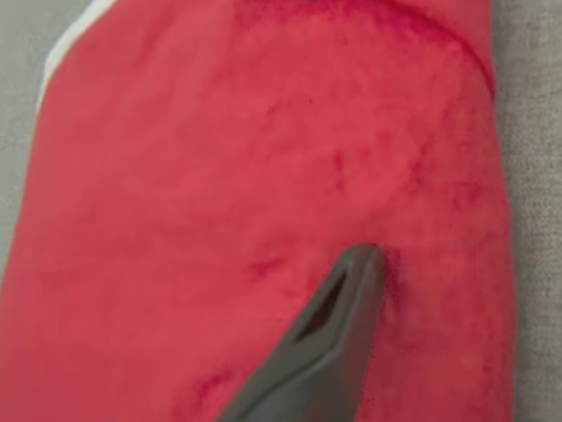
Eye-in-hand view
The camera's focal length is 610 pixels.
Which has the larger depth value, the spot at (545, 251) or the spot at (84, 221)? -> spot at (84, 221)
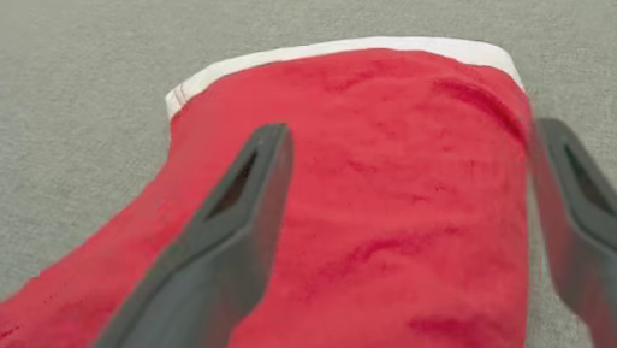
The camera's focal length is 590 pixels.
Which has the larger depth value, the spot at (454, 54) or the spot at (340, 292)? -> spot at (454, 54)
